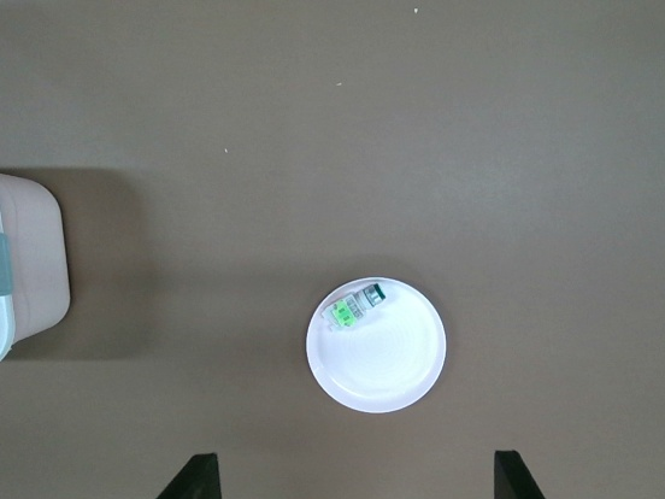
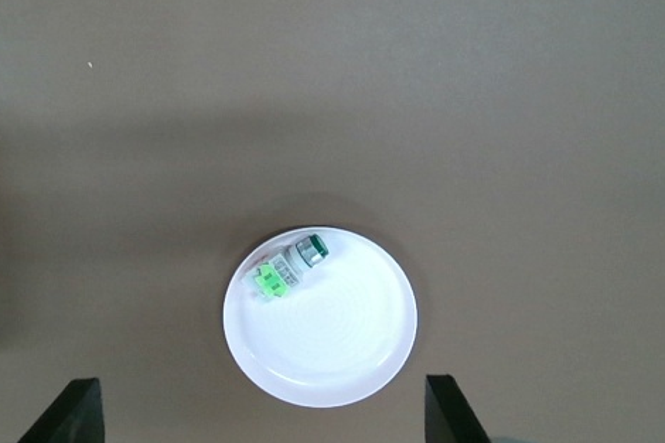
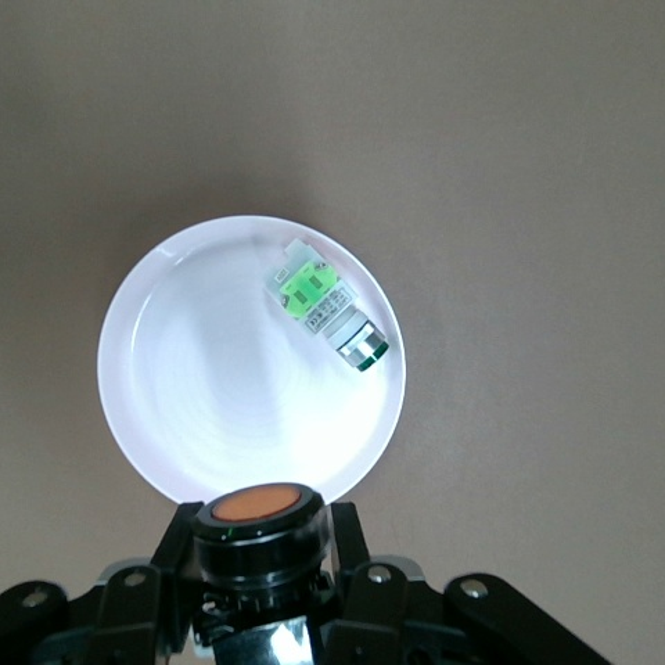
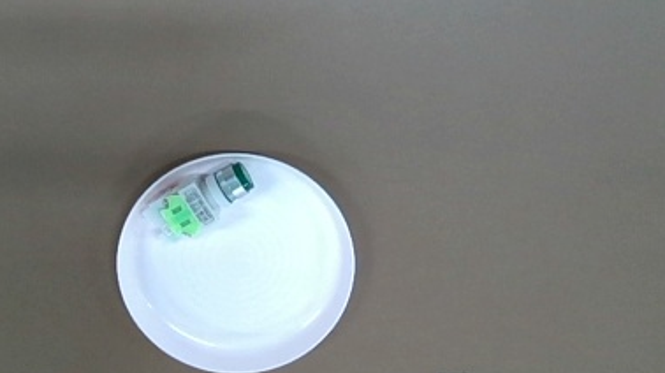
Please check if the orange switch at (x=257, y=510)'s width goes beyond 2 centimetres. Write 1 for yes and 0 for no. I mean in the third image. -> 1
